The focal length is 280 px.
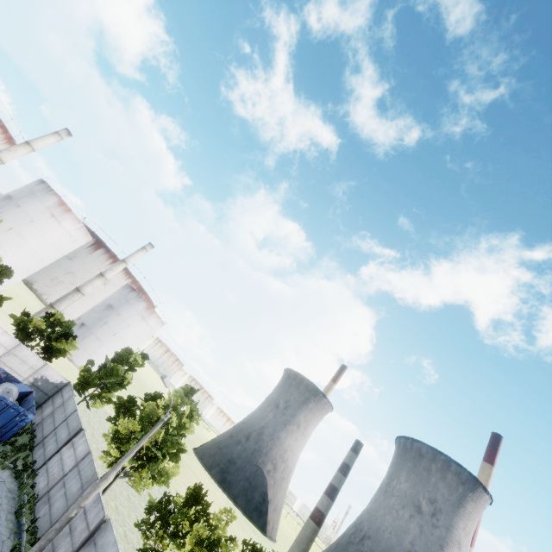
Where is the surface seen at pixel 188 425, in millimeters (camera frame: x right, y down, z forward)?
(-6874, 11750, 21672)

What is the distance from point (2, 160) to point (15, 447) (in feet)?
152

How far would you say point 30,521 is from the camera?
16.2m

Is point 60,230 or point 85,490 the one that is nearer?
point 85,490

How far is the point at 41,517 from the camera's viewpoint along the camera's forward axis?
16438 mm

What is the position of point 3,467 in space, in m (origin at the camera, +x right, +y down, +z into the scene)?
(-17.39, 12.17, 17.58)

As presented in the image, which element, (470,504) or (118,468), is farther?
(470,504)

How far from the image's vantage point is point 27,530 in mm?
15266

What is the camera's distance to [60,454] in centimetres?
2005

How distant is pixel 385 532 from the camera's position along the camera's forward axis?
64.4 m

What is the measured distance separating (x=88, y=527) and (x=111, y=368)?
16886 mm

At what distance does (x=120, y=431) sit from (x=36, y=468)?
23.5 feet

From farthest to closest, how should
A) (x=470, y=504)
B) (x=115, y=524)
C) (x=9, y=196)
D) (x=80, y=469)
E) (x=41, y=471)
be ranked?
(x=470, y=504) → (x=9, y=196) → (x=115, y=524) → (x=41, y=471) → (x=80, y=469)

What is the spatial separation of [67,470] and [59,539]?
179 inches

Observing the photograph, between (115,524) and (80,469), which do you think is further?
(115,524)

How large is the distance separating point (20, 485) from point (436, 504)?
84.5 meters

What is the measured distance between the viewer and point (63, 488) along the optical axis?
57.5 ft

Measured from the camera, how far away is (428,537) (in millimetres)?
62312

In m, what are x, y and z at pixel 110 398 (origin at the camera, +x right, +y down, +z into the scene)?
(-17.08, 12.71, 28.55)

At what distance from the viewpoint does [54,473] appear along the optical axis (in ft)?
61.8

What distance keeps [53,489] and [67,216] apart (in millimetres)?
45428

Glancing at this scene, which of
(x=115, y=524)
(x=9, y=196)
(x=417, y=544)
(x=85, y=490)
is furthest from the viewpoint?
(x=417, y=544)

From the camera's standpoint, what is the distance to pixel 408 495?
69000 mm
